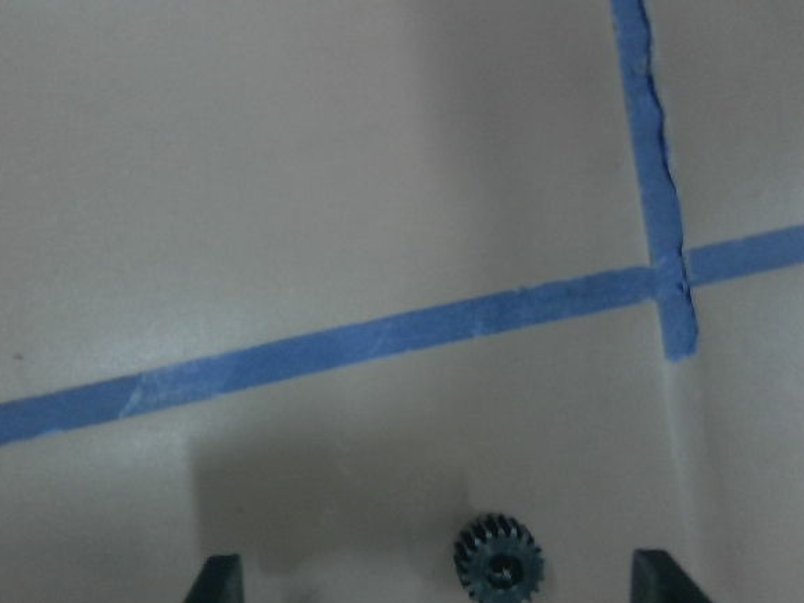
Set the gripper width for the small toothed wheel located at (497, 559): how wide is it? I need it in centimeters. 2.2 centimeters wide.
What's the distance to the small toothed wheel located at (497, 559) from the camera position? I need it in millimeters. The camera is 165 millimeters from the small toothed wheel located at (497, 559).
